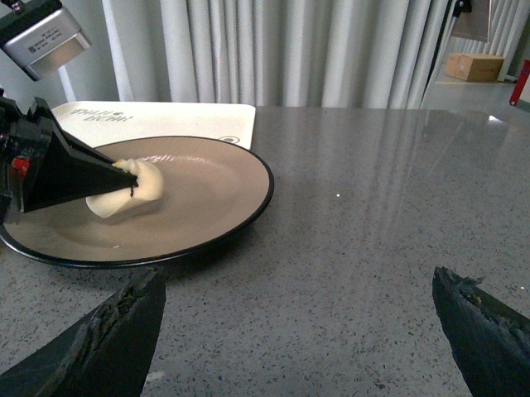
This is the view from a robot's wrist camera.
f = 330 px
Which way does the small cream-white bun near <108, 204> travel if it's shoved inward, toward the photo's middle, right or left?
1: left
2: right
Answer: 2: right
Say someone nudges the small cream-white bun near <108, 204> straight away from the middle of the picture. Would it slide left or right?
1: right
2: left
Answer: 2: left
